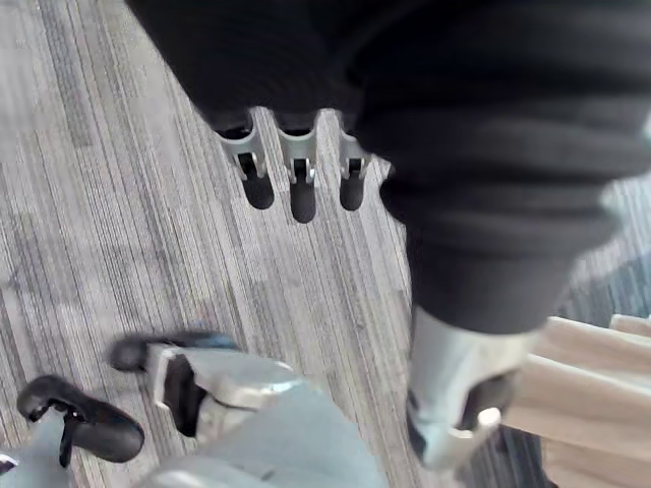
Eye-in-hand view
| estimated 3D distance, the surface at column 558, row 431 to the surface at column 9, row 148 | 0.984 m. |
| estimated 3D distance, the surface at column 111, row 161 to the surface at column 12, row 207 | 0.157 m. |
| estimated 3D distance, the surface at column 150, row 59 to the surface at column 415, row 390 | 0.724 m. |
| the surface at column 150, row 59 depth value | 0.569 m. |
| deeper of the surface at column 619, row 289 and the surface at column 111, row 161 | The surface at column 619, row 289. |
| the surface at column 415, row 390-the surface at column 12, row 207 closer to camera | The surface at column 415, row 390. |
